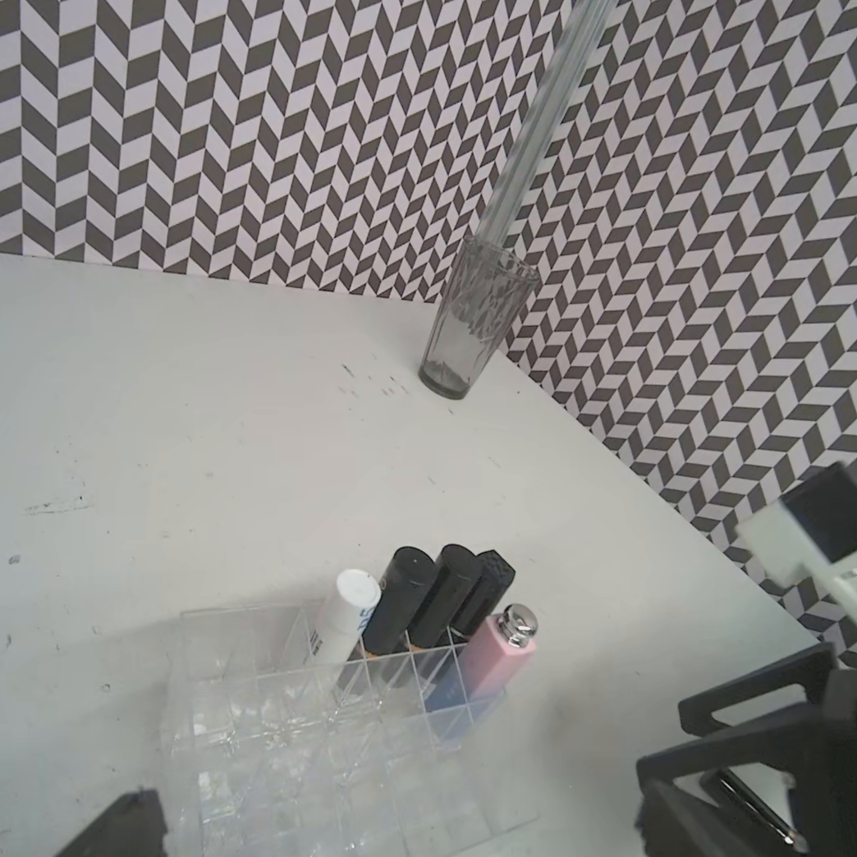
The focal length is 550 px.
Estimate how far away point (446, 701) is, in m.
0.290
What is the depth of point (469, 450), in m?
0.563
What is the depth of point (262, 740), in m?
0.264
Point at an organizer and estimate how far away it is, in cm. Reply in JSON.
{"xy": [327, 788], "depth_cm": 26.0}
